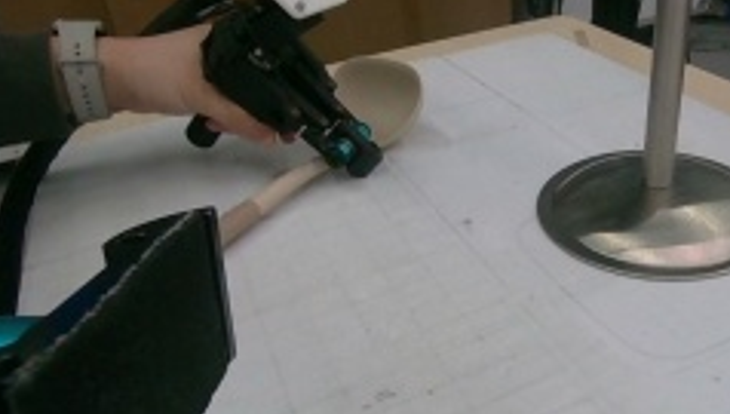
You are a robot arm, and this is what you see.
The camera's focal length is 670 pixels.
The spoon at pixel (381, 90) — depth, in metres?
Roughly 0.550 metres.
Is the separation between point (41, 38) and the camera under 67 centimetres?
yes
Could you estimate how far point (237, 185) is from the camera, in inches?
20.0 inches.
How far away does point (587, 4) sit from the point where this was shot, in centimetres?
I'd say 161.7 centimetres.
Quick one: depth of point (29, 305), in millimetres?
The depth is 417 millimetres.
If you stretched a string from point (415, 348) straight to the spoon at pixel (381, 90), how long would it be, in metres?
That's roughly 0.276 metres.
